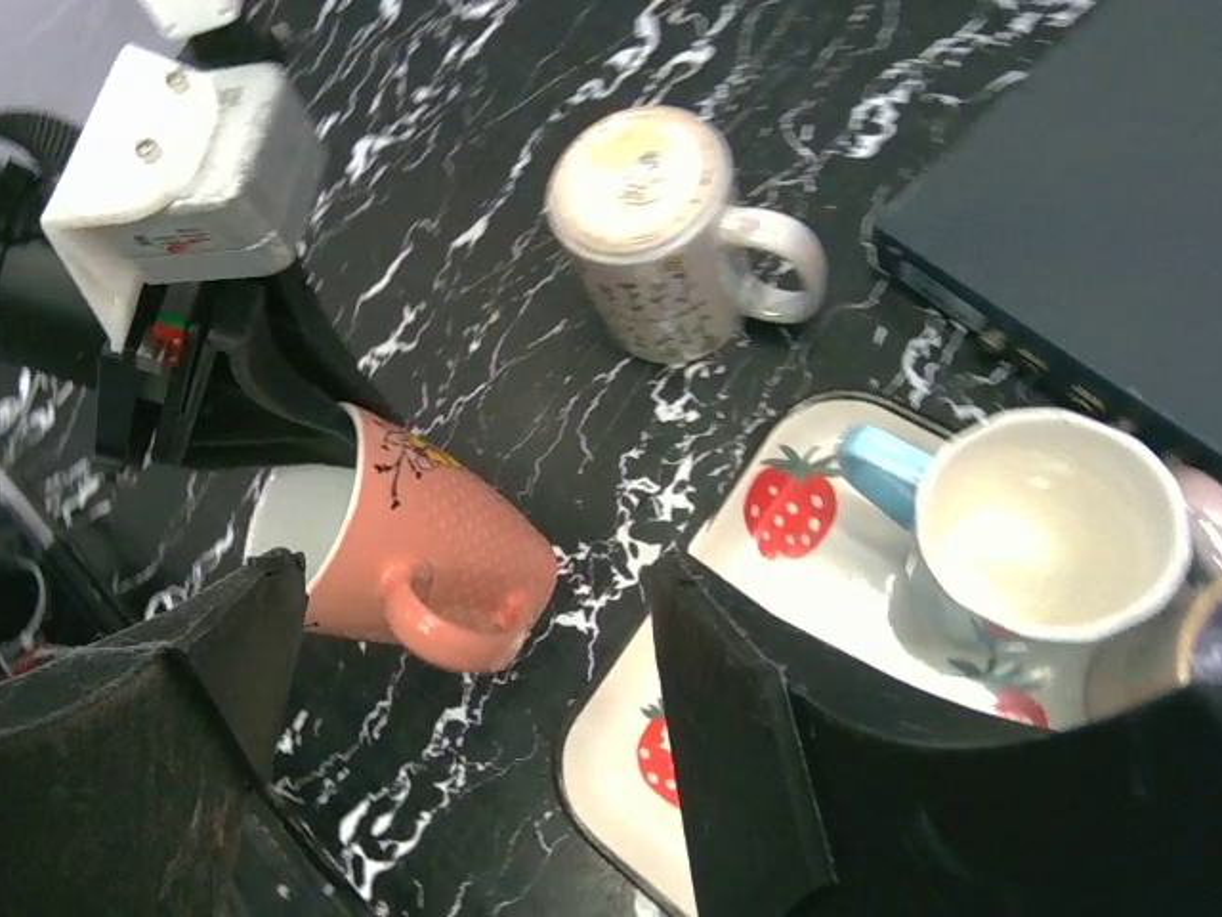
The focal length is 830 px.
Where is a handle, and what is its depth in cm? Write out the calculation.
Pixel: (883, 463)
Edge pixels: (839, 451), (918, 490)
Span in the image = √((918 − 839)² + (490 − 451)²) = 88 px
True span ≈ 3.3 cm
Distance = focal length × true span ÷ span in the image = 830 × 3.3 ÷ 88 = 31.1 cm
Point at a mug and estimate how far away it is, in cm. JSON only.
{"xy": [653, 230], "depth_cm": 37.2}
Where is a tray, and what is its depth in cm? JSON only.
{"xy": [821, 581], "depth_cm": 41.1}
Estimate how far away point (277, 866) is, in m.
0.472
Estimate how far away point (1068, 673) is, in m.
0.364
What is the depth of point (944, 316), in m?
0.432
